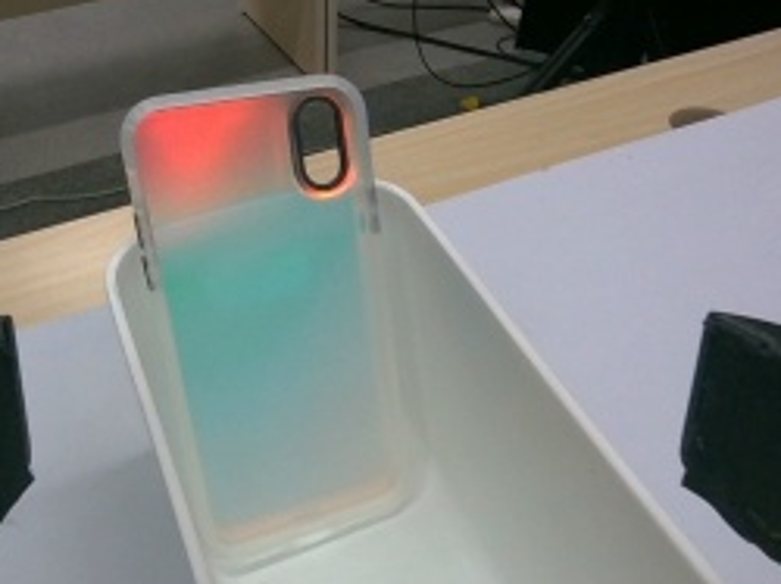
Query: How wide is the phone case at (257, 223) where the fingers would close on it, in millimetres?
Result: Probably around 73 millimetres.
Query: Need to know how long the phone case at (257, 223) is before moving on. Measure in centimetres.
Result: Estimated 15.3 centimetres.
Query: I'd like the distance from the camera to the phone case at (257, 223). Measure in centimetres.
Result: 21.5 centimetres.
